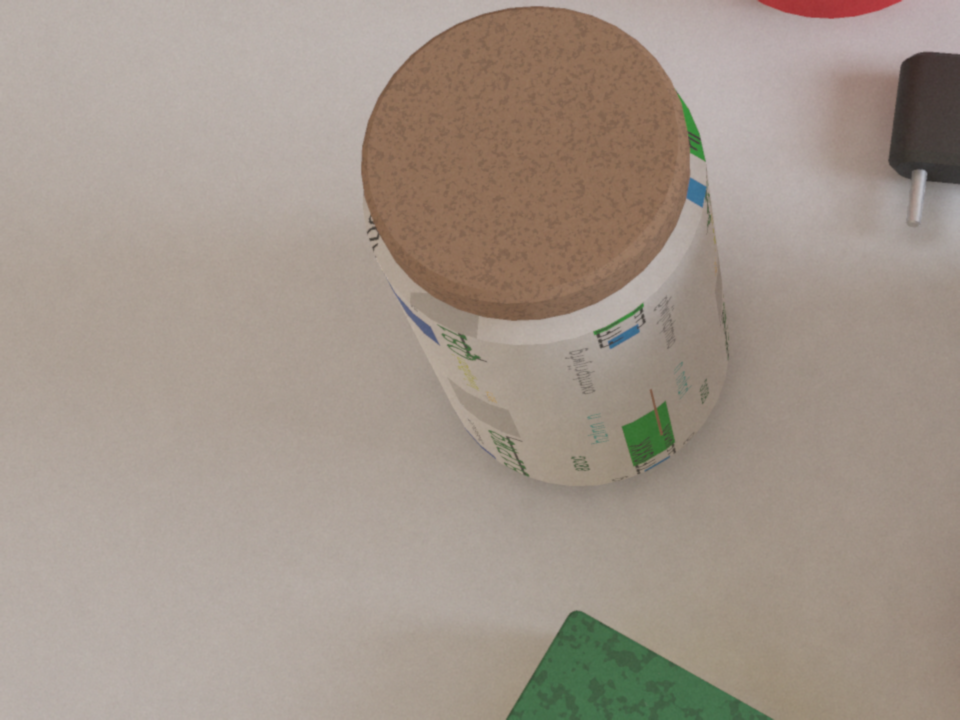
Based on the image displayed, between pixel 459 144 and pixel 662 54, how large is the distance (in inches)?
6.94

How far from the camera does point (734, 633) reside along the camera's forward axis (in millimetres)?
587

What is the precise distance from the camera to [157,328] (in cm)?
65.0

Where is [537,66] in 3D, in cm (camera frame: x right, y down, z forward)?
(1.4, -7.1, 50.1)

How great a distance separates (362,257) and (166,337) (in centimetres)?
6.6

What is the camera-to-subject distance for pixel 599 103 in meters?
0.495

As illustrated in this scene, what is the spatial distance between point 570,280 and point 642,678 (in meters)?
0.127

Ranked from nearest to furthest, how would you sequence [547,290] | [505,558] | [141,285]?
[547,290]
[505,558]
[141,285]

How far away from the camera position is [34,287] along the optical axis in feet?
2.173

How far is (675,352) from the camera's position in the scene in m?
0.540

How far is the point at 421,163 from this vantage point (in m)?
0.497

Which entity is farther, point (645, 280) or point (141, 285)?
point (141, 285)

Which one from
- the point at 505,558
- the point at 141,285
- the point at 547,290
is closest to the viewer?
the point at 547,290

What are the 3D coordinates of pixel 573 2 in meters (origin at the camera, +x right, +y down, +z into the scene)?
(0.030, -0.115, 0.668)

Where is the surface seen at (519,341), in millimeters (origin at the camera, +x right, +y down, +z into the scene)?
(9, -4, 498)

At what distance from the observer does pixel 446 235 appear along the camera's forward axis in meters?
0.489

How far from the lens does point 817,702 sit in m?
0.577

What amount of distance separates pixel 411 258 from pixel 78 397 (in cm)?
19.4

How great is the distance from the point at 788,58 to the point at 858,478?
138 millimetres

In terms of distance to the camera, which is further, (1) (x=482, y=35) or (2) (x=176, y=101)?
(2) (x=176, y=101)

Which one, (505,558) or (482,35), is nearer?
(482,35)

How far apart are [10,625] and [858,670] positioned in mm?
250

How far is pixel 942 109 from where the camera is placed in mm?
614
